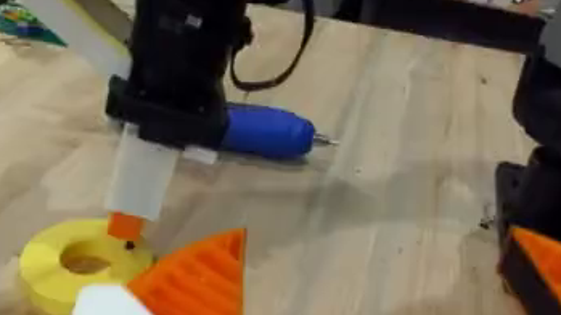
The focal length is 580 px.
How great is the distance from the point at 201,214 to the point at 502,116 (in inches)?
16.54

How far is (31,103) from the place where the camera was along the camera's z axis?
611 millimetres

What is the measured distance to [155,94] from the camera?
0.30 meters

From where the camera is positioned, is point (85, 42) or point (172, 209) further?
point (172, 209)

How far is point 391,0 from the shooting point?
1.84 m

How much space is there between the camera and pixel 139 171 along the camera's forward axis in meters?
0.33

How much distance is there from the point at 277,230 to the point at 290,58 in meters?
0.39

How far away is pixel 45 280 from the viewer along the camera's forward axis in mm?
364

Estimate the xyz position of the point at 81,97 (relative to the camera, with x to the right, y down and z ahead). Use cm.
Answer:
(-21.9, -6.6, 63.6)

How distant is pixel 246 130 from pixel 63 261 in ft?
0.72

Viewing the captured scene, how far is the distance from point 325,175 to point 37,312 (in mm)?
290

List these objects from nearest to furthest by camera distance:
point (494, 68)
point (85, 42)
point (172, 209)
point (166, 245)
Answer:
point (85, 42)
point (166, 245)
point (172, 209)
point (494, 68)

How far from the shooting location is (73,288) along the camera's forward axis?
36.1cm

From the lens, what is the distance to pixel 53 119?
58.5 cm

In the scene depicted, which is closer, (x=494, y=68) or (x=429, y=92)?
(x=429, y=92)

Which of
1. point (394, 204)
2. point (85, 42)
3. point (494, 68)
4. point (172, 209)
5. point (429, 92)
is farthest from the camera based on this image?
point (494, 68)

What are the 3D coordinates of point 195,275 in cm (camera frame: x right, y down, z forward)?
(-2.5, 3.4, 16.5)

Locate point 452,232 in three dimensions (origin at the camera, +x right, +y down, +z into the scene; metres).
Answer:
(0.144, 0.064, 0.502)

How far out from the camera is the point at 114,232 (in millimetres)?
366

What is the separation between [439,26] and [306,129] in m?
1.40

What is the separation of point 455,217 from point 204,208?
21.9 cm

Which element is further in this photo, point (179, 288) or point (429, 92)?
point (429, 92)

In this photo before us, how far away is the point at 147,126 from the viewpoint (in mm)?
305
